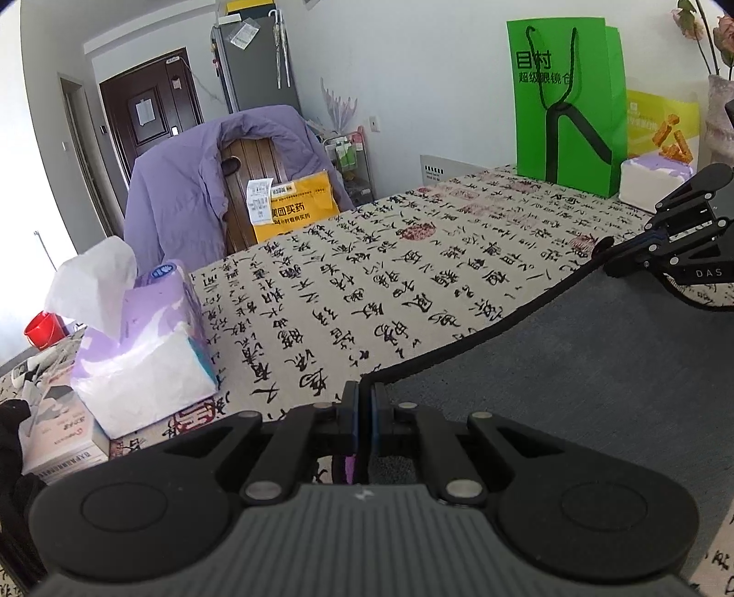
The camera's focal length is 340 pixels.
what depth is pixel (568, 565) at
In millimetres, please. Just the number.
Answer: 34
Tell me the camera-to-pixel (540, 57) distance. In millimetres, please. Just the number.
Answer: 359
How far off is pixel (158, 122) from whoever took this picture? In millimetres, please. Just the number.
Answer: 3305
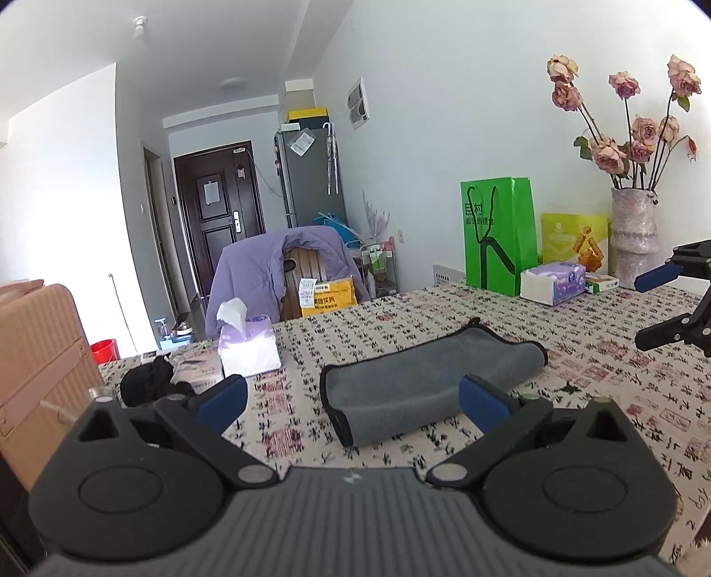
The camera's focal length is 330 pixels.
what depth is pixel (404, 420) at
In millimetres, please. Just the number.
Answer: 349
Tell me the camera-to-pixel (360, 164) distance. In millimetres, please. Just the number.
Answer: 2571
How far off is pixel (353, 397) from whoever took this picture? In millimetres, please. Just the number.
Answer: 423
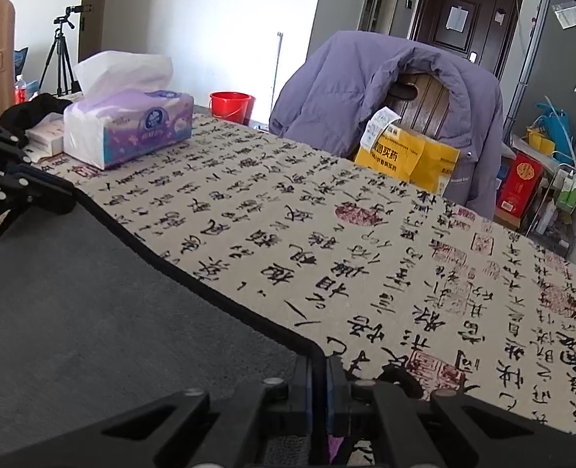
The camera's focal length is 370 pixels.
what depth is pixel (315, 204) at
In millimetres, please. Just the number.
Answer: 356
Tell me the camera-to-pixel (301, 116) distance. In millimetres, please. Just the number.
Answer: 885
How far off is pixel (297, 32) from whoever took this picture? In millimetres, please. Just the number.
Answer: 2457
